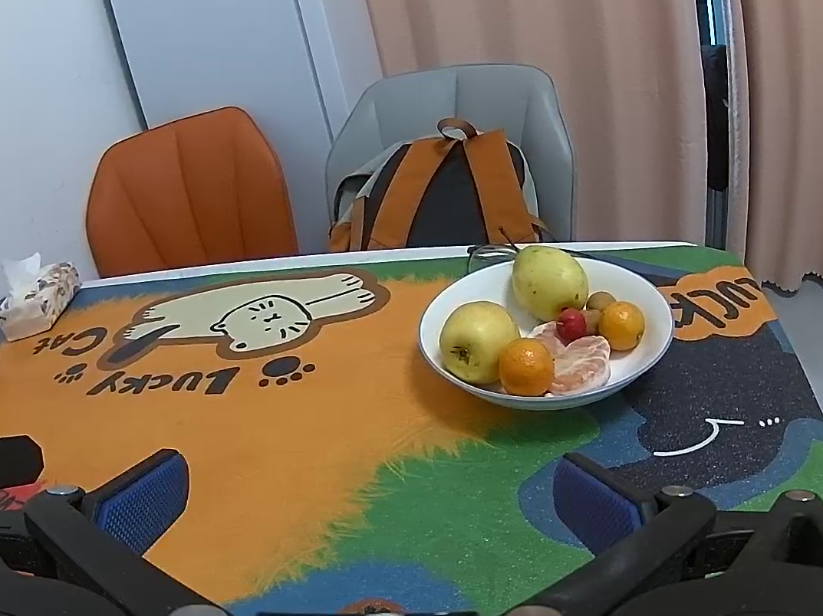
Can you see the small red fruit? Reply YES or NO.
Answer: YES
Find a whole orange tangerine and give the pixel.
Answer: (525, 366)
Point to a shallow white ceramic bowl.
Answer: (644, 363)
